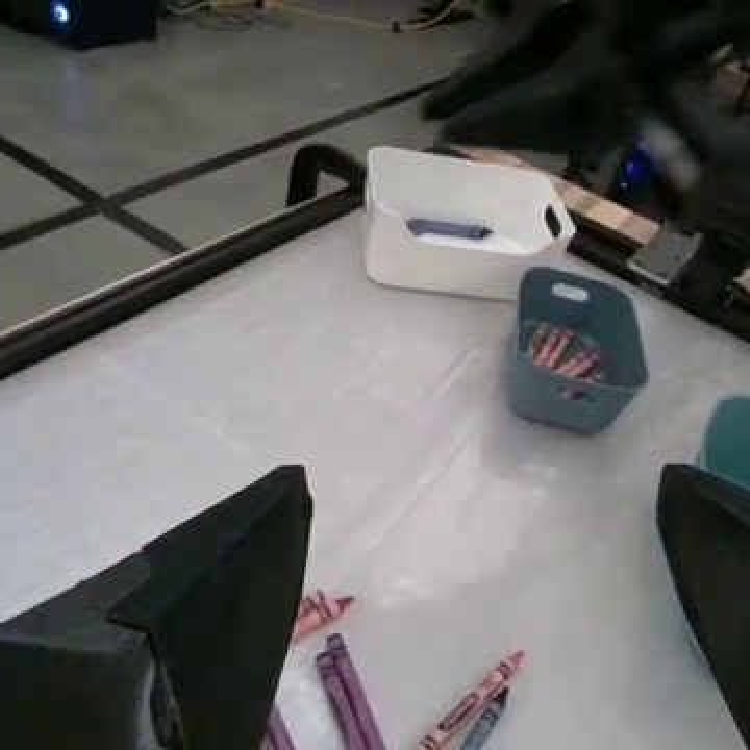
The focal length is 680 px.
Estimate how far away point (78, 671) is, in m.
0.049
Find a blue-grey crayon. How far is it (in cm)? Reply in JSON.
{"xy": [488, 719], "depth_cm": 36.2}
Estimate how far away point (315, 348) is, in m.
0.566
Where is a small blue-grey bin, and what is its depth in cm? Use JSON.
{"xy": [567, 301], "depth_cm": 64.5}
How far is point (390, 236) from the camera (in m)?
0.611
